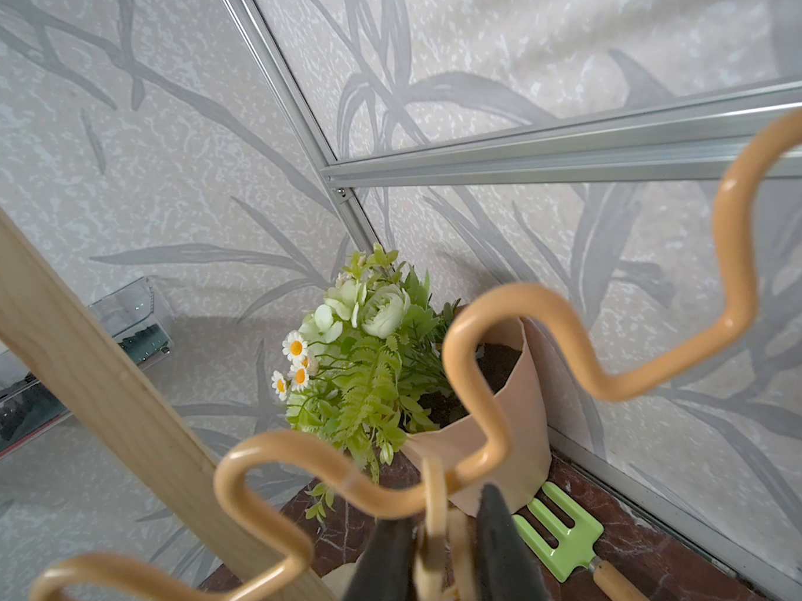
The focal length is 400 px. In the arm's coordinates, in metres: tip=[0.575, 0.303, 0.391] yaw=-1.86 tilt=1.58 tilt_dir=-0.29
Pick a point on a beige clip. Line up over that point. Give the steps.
Beige clip: at (434, 524)
Going straight down, the gripper lands at: (443, 500)
Offset right in the picture ≈ 0.003 m
Offset up in the picture ≈ -0.015 m
Picture right, in the arm's axes = (cos(yaw), sin(yaw)) = (cos(-1.86), sin(-1.86)) = (-0.285, -0.958)
Picture up, in the arm's axes = (-sin(yaw), cos(yaw)) = (0.958, -0.285)
Move = offset right × picture right + offset up × picture up = 0.003 × (-0.285, -0.958) + (-0.015) × (0.958, -0.285) = (-0.015, 0.001) m
Target = tip + move = (0.575, 0.303) + (-0.015, 0.001) = (0.560, 0.304) m
Length of the move = √((-0.015)² + 0.001²) = 0.015 m
Already lined up (within 0.02 m)? 0.015 < 0.02, so yes
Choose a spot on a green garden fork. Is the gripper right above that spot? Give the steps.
Green garden fork: at (559, 533)
Going straight down, the gripper lands at: (443, 500)
Offset right in the picture ≈ -0.023 m, ignoring height (the point only appears right of the landing spot because of the viewpoint)
Offset up in the picture ≈ 0.213 m, ignoring height (the point only appears below the landing spot because of the viewpoint)
Picture right, in the arm's axes = (cos(yaw), sin(yaw)) = (cos(-1.86), sin(-1.86)) = (-0.285, -0.958)
Picture up, in the arm's axes = (-sin(yaw), cos(yaw)) = (0.958, -0.285)
Move = offset right × picture right + offset up × picture up = -0.023 × (-0.285, -0.958) + 0.213 × (0.958, -0.285) = (0.211, -0.039) m
Target = tip + move = (0.575, 0.303) + (0.211, -0.039) = (0.786, 0.264) m
Length of the move = √(0.211² + (-0.039)²) = 0.215 m
Lined up (within 0.02 m)? 0.215 ≥ 0.02, so no
